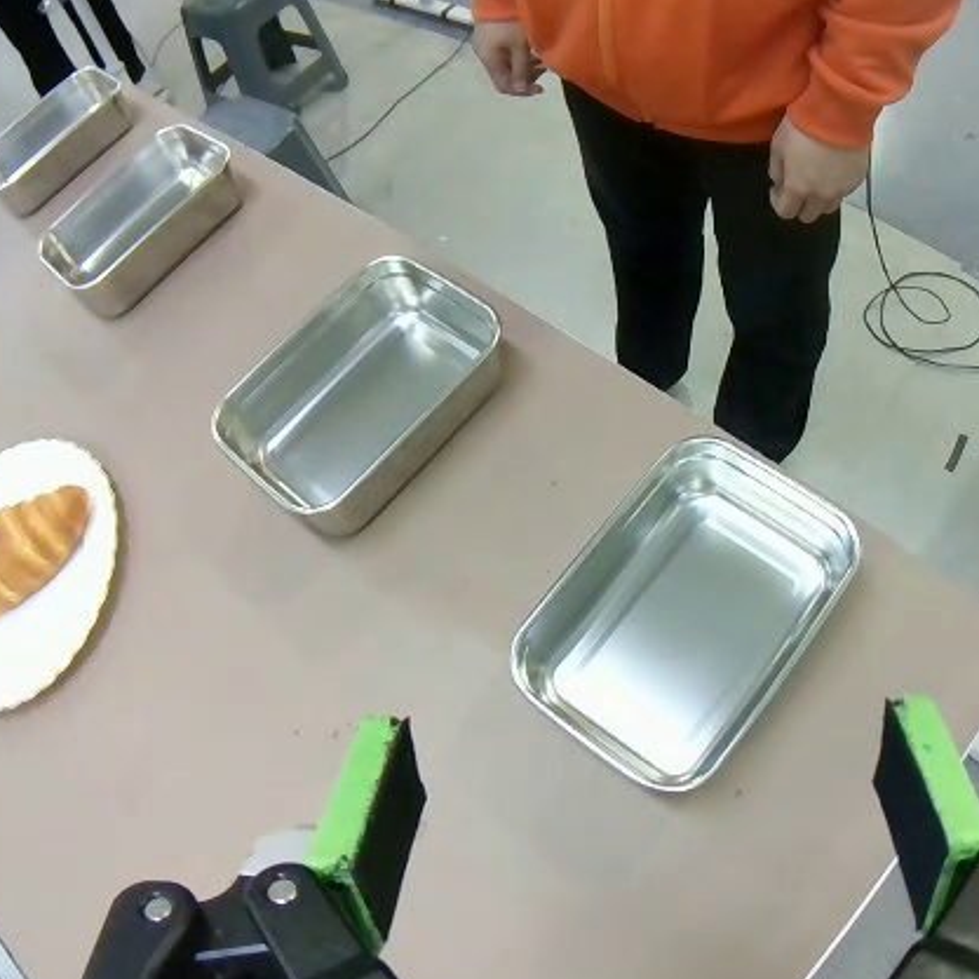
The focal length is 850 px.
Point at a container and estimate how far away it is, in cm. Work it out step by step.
Pixel: (365, 390)
Edges: (265, 490), (464, 291)
Size in the image = √((464 − 265)² + (490 − 291)²) = 281 px
True size ≈ 19.3 cm
Distance from the camera = focal length × true size / size in the image = 850 × 19.3 / 281 = 58.4 cm
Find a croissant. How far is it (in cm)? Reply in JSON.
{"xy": [31, 536], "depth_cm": 51.6}
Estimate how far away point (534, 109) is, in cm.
205.7
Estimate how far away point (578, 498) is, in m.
0.54
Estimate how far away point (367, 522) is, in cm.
53.5
